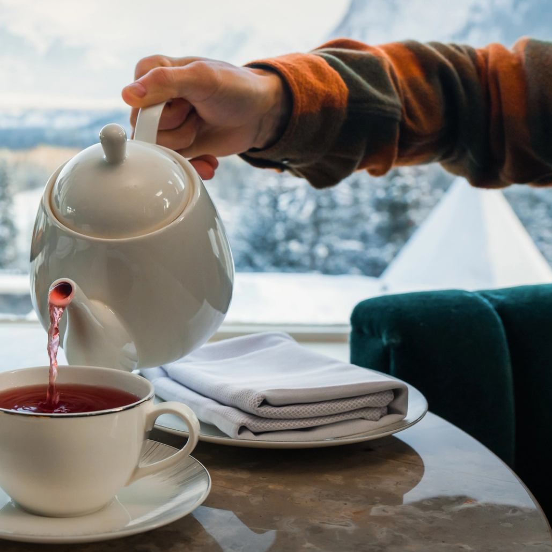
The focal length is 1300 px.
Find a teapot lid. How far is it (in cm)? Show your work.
Location: (121, 186)
Edge pixels: (51, 206), (183, 167)
Apparent size = √((183 − 51)² + (206 − 167)²) = 138 px
Actual size ≈ 8.0 cm
Depth = focal length × actual size ÷ apparent size = 1300 × 8.0 ÷ 138 = 75.4 cm
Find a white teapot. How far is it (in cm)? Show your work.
Location: (131, 253)
Edge pixels: (117, 125), (144, 366)
Apparent size = √((144 − 117)² + (366 − 125)²) = 243 px
Actual size ≈ 14.1 cm
Depth = focal length × actual size ÷ apparent size = 1300 × 14.1 ÷ 243 = 75.4 cm
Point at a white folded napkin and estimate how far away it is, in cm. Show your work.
Location: (279, 390)
Edge pixels: (140, 373), (406, 406)
Apparent size = √((406 − 140)² + (406 − 373)²) = 268 px
Actual size ≈ 17.2 cm
Depth = focal length × actual size ÷ apparent size = 1300 × 17.2 ÷ 268 = 83.4 cm
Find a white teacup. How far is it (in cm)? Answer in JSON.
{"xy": [72, 442], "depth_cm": 66.2}
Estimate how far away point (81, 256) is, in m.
0.751
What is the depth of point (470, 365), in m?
1.113
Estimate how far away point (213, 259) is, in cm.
77.2
